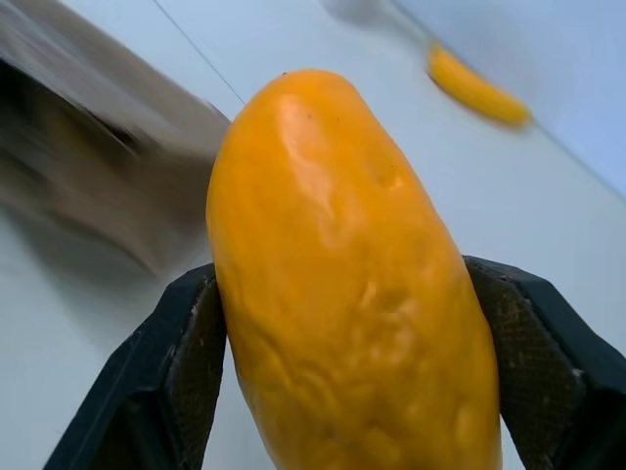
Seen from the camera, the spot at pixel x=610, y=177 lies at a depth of 50.1 centimeters.
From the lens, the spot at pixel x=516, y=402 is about 7.0 centimeters away.
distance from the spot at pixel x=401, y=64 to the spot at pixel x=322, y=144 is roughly 49.2 centimeters
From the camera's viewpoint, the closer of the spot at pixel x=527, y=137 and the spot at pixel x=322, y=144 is the spot at pixel x=322, y=144.
